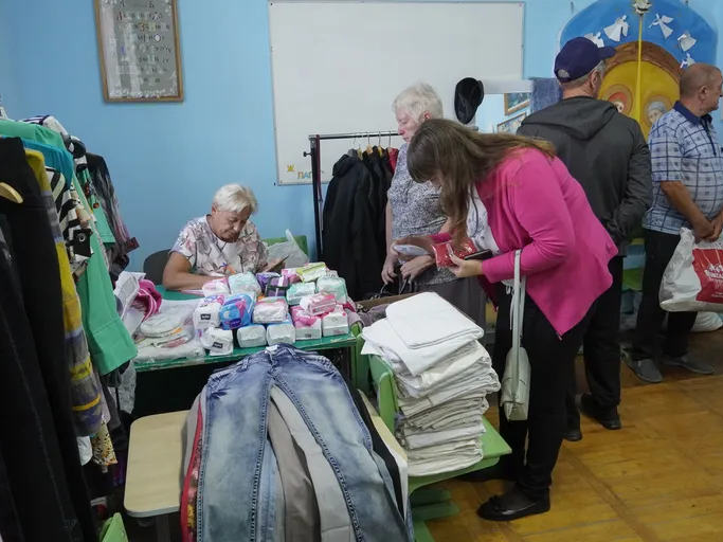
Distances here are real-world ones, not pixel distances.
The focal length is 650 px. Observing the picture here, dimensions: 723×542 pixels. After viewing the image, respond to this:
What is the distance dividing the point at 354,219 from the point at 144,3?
1580mm

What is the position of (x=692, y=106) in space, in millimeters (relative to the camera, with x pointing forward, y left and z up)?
(3249, -1669, 829)

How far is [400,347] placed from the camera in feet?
6.17

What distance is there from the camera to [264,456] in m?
1.53

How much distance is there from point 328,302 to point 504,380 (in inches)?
25.4

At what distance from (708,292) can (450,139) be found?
2109 mm

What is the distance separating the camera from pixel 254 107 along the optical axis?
145 inches

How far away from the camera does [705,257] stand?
3.31 meters

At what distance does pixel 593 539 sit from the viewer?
221cm

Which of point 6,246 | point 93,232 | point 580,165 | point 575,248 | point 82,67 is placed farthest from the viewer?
point 82,67

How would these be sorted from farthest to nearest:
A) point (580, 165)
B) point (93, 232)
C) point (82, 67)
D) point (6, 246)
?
point (82, 67) → point (580, 165) → point (93, 232) → point (6, 246)

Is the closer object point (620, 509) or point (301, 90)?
point (620, 509)

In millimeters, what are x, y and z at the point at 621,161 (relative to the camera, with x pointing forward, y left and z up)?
(2570, -1037, 436)

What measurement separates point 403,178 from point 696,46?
2503 mm

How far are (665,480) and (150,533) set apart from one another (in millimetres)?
1968

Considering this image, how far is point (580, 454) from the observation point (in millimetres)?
2738

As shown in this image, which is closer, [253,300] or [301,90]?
[253,300]

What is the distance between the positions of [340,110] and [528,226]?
2100mm

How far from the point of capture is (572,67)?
8.03ft

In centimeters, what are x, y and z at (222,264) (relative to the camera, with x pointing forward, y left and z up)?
(290, 62, 3)

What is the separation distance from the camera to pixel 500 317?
7.68 ft

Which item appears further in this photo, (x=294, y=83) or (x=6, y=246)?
(x=294, y=83)

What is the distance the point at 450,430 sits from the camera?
1.99m
